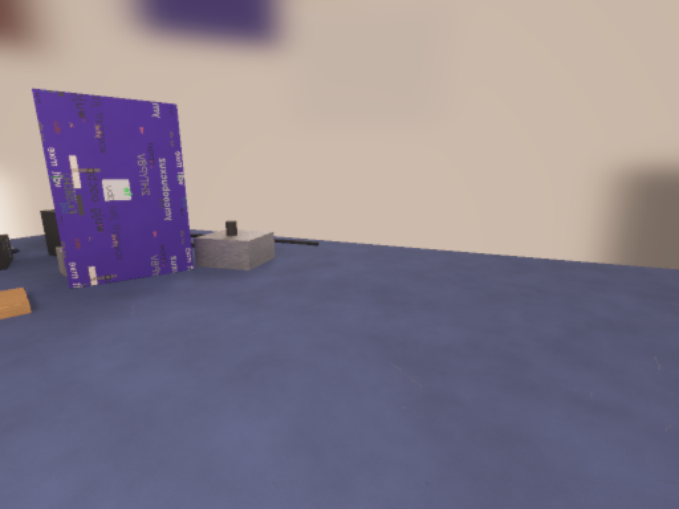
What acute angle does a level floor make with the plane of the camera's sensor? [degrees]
77°
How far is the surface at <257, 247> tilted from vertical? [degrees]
0°
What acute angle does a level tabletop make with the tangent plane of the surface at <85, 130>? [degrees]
90°
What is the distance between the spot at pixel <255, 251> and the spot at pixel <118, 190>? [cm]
17.2 centimeters
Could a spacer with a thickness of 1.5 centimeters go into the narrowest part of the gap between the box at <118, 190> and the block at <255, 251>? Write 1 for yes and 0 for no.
0
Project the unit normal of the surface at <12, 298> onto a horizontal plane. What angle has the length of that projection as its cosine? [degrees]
89°
